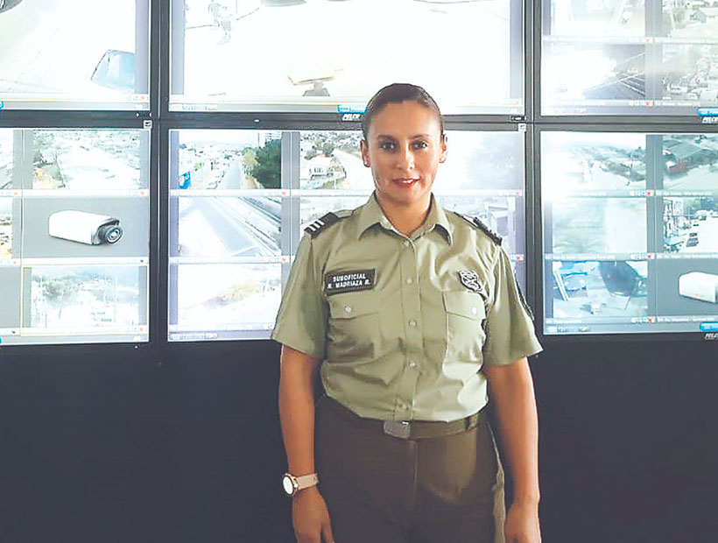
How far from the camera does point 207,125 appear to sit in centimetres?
207

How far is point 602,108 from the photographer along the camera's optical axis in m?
2.17

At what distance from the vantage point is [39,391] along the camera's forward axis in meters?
2.10

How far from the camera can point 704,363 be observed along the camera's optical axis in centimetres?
227

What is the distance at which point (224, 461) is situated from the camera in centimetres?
214

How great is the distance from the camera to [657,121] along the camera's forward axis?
2182 mm

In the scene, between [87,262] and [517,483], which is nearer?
[517,483]

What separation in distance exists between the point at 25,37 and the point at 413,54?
1.20 m

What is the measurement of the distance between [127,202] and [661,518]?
2.04m

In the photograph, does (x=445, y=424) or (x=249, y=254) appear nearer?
(x=445, y=424)

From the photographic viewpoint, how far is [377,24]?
2125 millimetres

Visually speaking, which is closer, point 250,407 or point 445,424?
point 445,424

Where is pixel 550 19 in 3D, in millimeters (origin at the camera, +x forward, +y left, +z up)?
(2162, -622, 818)

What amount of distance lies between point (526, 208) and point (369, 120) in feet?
2.79

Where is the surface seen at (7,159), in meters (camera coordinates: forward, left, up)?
(2.04, 1.08, 0.34)

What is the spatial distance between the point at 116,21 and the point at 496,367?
1.55 metres

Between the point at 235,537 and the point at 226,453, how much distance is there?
27 centimetres

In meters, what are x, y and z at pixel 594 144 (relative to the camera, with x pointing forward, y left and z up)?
(2.18, -0.77, 0.42)

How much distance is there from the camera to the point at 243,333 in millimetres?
2098

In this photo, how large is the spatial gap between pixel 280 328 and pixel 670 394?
4.85ft

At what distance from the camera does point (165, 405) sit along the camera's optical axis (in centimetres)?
213
